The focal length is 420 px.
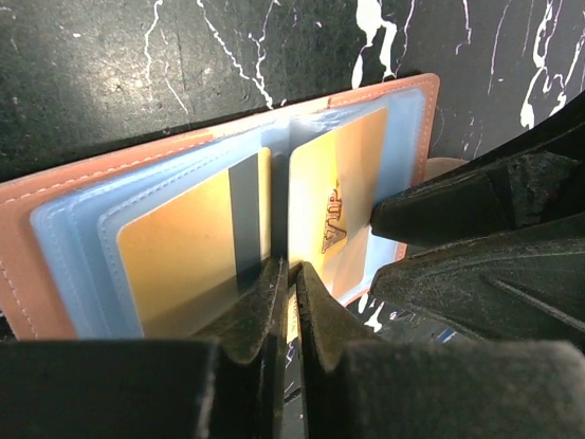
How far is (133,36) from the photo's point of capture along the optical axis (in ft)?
0.300

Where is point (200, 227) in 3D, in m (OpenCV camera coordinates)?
(-0.026, 0.002, 0.117)

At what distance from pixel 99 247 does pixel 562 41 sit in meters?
0.260

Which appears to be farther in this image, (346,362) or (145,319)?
(145,319)

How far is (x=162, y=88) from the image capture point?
0.100 metres

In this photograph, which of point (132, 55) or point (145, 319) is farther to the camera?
point (145, 319)

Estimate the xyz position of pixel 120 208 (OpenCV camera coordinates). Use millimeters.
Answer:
(-41, -3, 100)

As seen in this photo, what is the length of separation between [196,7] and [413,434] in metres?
0.099

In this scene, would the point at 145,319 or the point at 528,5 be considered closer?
the point at 145,319

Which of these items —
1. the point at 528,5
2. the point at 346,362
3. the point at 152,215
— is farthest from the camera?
the point at 528,5

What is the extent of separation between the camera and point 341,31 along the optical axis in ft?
0.417

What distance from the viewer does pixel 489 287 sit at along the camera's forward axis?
12.8 centimetres

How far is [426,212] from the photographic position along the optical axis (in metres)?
0.166

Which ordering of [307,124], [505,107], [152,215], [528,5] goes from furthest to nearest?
[505,107] > [528,5] > [307,124] > [152,215]

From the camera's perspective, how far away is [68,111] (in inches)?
3.53

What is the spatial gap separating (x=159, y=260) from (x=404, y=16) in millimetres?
114

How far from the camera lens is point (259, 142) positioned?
0.399ft

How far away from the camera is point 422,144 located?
0.178m

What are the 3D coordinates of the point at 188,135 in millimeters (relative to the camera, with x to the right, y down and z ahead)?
(-27, -22, 108)

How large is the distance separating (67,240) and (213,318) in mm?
54

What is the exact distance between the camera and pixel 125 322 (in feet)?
0.370

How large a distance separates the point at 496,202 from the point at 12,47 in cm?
15.8

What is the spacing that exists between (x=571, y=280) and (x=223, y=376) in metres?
0.120
